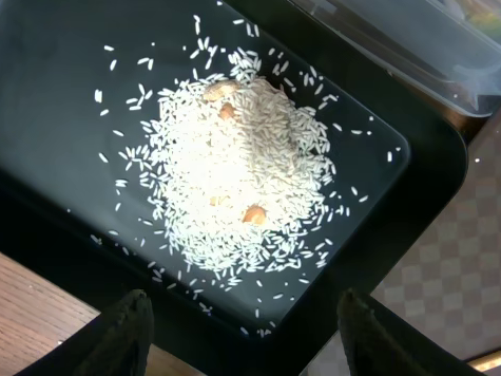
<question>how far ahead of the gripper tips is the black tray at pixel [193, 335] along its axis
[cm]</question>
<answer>8.2</answer>
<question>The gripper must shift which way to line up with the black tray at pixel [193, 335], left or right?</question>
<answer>left</answer>
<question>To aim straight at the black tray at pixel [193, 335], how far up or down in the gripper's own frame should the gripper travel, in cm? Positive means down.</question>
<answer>+10.8</answer>
